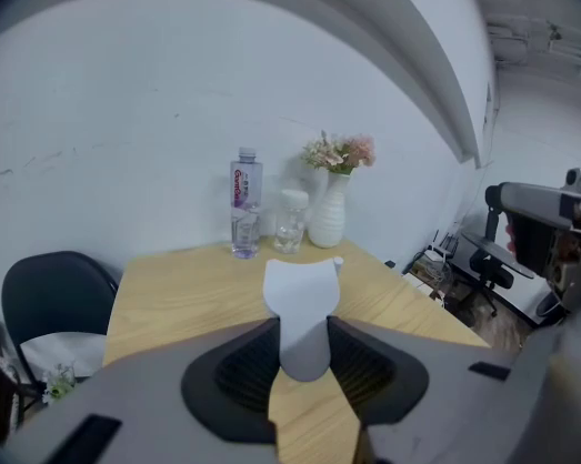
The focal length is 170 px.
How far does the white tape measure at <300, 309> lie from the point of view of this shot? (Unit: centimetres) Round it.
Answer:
11 cm.
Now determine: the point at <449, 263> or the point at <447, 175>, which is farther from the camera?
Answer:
The point at <449, 263>.
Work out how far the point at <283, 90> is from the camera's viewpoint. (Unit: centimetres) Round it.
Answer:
32 cm.
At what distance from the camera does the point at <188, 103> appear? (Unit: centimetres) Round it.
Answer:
25 cm.
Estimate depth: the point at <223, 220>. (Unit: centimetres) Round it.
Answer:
40 cm.
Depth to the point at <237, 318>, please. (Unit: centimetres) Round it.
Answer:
24 cm.
